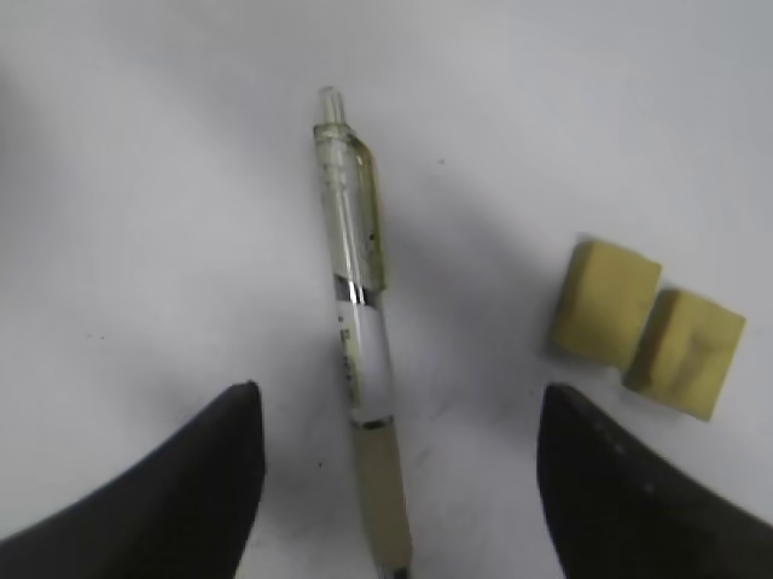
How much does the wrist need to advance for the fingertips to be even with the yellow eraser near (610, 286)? Looks like 5.6 centimeters.
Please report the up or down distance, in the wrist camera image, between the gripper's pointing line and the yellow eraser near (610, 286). 1.1 centimeters up relative to the gripper axis.
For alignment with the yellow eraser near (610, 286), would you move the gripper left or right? For the yellow eraser near (610, 286), it's right.
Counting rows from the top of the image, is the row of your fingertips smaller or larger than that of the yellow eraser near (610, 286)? The row number is larger for the fingertips.
